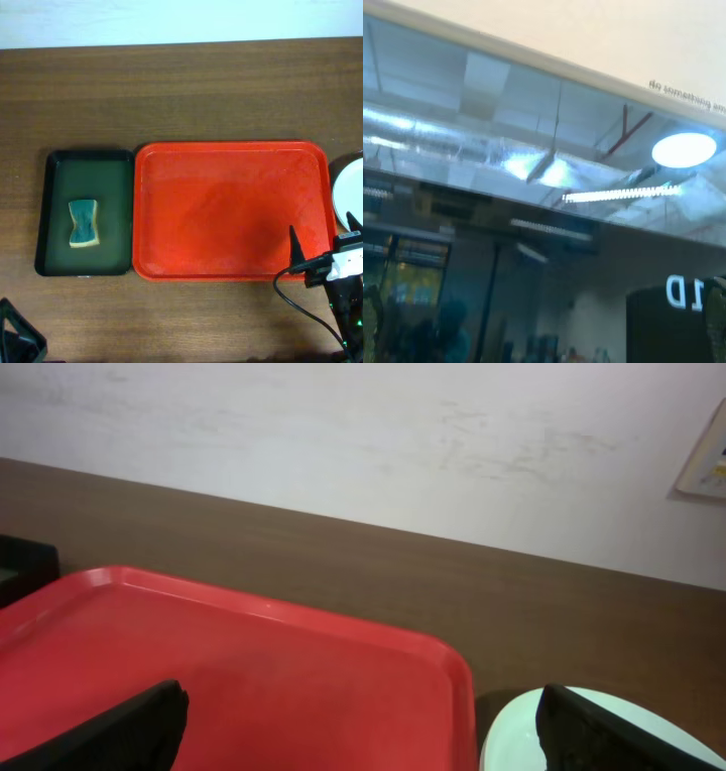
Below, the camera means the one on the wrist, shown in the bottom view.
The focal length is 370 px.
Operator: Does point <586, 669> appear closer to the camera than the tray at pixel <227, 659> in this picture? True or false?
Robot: false
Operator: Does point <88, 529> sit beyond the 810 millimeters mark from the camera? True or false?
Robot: false
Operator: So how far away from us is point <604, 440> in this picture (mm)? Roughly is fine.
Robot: roughly 509 millimeters
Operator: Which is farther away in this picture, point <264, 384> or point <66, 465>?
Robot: point <66, 465>
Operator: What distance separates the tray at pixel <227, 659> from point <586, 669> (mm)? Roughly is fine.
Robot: roughly 352 millimeters
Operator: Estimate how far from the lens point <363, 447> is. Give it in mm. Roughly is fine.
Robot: roughly 572 millimeters
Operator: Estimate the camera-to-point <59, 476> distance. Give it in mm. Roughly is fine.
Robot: roughly 650 millimeters
